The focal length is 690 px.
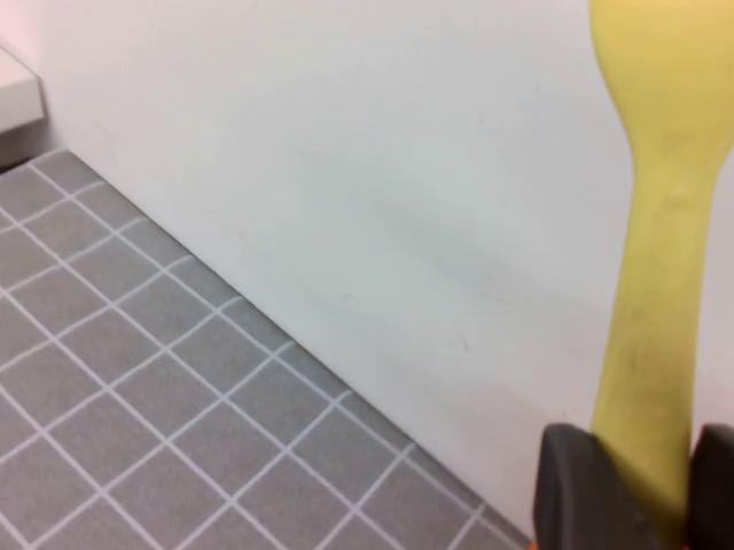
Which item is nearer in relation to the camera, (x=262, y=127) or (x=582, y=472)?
(x=582, y=472)

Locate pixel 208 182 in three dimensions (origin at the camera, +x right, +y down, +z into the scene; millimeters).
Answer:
(-103, -70, 456)

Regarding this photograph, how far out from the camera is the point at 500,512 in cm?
39.7

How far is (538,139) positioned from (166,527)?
266 millimetres

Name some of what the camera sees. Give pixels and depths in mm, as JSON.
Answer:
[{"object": "spoon handle", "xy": [660, 345], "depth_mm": 110}]

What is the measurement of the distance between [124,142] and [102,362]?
0.167 metres

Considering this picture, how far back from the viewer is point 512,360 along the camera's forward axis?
0.360 metres

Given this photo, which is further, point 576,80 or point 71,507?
point 71,507

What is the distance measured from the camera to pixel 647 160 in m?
0.113

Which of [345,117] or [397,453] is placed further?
[397,453]

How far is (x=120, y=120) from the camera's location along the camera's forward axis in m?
0.489

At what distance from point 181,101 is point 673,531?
1.280 feet

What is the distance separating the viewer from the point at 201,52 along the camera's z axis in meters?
0.397

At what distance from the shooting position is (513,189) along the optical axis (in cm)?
30.7

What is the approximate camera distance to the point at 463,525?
39.0 centimetres

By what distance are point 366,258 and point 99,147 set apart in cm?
25.8

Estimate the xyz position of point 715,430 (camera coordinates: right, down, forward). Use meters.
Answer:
(0.056, 0.023, 0.113)

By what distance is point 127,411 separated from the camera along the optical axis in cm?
40.8
